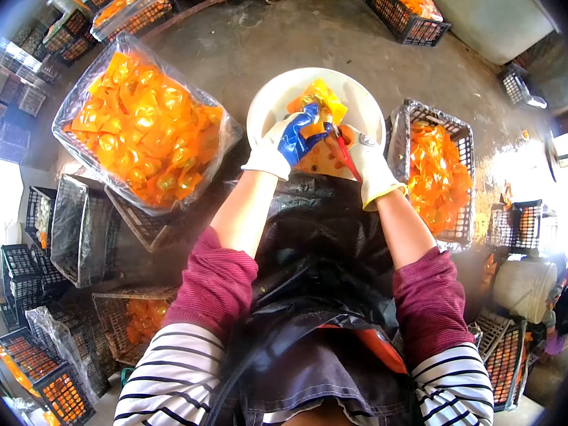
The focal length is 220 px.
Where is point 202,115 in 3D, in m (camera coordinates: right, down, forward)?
(-0.210, -0.250, 0.496)

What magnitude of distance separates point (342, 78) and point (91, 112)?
63.1 centimetres

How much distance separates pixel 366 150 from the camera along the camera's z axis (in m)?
0.339

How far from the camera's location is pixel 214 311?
0.207m

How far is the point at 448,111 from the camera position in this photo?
0.755 metres

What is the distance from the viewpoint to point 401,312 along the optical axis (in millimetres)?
251

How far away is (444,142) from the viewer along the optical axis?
23.19 inches

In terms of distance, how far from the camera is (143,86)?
0.391 m

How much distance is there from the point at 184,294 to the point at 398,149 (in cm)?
65.8

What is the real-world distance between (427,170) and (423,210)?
13.4 cm

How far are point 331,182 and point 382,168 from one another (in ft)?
0.356

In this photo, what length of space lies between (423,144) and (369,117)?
0.804 ft

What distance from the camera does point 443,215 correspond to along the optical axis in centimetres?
60.0

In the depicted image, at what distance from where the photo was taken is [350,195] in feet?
1.296

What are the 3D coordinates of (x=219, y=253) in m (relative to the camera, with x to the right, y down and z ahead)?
(-0.079, 0.050, 0.258)

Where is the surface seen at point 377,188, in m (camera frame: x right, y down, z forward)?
(0.150, -0.039, 0.328)

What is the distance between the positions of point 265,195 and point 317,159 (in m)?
0.501

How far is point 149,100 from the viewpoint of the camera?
41.1 cm
